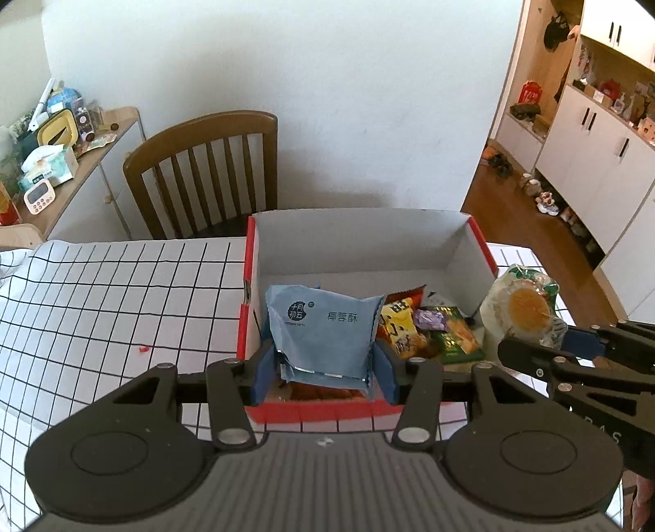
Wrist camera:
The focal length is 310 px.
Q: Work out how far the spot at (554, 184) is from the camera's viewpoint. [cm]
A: 180.4 cm.
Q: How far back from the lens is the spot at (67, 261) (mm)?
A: 419 mm.
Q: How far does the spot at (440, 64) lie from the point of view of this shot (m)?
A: 0.788 m.
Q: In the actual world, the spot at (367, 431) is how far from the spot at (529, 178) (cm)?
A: 249.8 cm.
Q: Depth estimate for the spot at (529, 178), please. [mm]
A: 1974 mm.
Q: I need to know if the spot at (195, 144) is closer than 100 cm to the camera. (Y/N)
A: Y.
